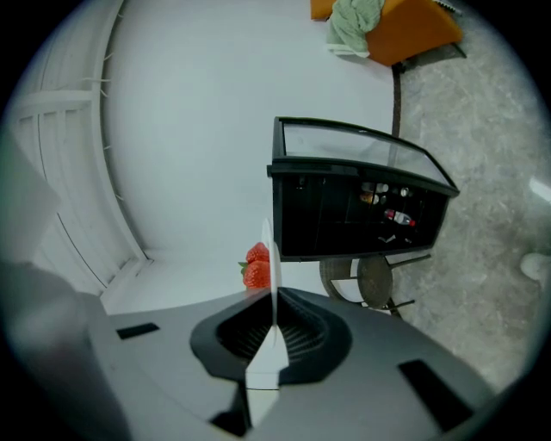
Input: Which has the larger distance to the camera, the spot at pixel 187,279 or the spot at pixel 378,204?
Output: the spot at pixel 187,279
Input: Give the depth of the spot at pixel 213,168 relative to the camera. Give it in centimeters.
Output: 88 centimeters
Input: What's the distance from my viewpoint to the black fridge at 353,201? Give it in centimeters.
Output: 73 centimeters
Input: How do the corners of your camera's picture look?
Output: The corners are dark, with black rounded edges around the view.
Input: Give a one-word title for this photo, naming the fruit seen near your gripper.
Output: Strawberries
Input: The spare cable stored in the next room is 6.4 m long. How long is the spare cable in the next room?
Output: 6.4 m
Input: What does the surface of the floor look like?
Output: The floor is grey with a mottled, concrete-like texture.
